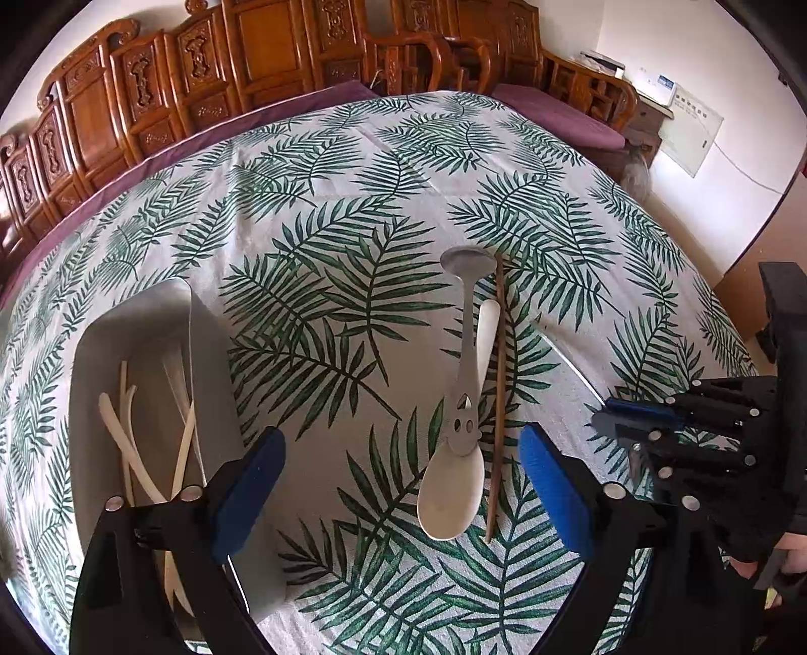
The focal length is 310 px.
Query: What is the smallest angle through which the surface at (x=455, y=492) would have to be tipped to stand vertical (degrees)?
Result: 70 degrees
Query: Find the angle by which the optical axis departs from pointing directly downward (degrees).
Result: 31 degrees
